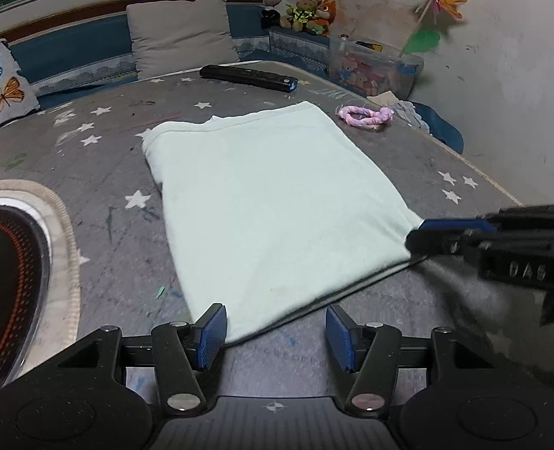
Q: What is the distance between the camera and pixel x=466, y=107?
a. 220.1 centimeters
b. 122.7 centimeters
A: b.
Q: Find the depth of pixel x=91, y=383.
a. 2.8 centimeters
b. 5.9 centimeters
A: b.
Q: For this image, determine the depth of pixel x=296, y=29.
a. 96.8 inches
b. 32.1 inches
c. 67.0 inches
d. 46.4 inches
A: c.
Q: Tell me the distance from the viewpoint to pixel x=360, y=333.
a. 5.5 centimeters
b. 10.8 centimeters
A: b.
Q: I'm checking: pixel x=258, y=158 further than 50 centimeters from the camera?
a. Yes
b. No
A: b.
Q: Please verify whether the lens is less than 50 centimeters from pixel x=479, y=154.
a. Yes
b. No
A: b.
